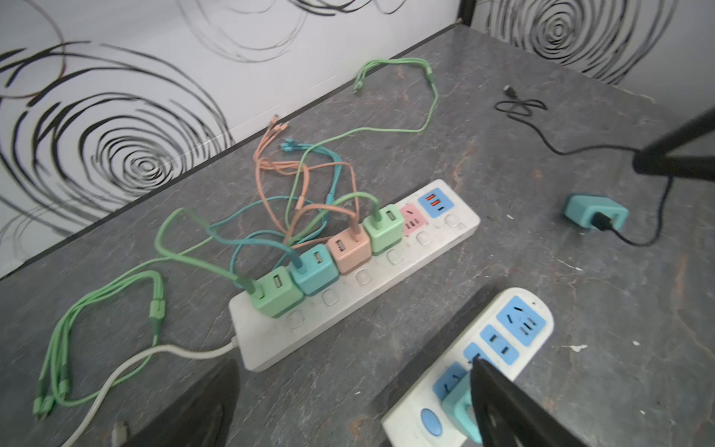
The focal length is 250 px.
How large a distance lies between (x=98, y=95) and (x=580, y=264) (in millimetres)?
659

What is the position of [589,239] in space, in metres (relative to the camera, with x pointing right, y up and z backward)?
(0.287, -0.013, -0.305)

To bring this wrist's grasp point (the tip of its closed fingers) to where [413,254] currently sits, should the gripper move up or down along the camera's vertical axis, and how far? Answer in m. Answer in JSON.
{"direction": "up", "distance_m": 0.022}

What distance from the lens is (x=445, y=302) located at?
0.286 m

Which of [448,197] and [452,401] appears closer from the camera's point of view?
[452,401]

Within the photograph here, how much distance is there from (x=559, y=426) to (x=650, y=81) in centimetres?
66.4

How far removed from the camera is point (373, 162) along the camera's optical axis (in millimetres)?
402

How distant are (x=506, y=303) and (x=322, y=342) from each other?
19.7 centimetres

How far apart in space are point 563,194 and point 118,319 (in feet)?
1.980

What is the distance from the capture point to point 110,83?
347mm

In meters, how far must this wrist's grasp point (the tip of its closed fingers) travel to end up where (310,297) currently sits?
0.187

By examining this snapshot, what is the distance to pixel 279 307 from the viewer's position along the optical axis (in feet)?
0.817

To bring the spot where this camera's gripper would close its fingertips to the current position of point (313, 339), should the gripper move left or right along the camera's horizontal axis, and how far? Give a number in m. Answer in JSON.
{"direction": "left", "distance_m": 0.047}

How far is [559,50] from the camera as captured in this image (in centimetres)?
51.8

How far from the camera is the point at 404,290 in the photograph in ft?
0.976

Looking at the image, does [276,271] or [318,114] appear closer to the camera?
[276,271]

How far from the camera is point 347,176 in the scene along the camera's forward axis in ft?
1.289

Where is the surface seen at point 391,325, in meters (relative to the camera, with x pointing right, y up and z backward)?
(0.041, -0.103, -0.280)

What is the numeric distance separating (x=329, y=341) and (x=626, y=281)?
0.338 metres

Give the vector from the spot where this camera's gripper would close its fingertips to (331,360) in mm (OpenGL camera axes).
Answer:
(-25, -83, -175)

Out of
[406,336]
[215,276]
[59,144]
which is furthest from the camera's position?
[59,144]

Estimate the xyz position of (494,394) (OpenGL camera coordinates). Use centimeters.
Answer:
(4.3, -4.9, -7.8)

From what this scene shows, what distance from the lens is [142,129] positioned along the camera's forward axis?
1.299 ft

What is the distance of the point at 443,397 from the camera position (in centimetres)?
22.0

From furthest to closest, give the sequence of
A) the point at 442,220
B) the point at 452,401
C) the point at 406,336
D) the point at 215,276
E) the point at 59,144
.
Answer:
the point at 59,144 > the point at 215,276 > the point at 442,220 > the point at 406,336 > the point at 452,401

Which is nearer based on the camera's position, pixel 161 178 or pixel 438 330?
pixel 438 330

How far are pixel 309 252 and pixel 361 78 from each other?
1.356ft
